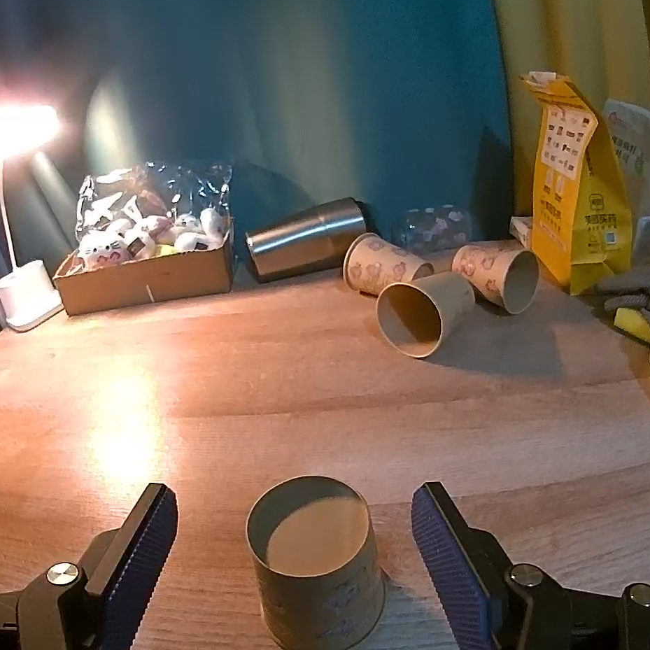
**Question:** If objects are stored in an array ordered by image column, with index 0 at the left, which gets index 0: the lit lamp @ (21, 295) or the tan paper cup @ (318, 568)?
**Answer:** the lit lamp

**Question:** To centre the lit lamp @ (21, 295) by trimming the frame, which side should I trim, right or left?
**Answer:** right

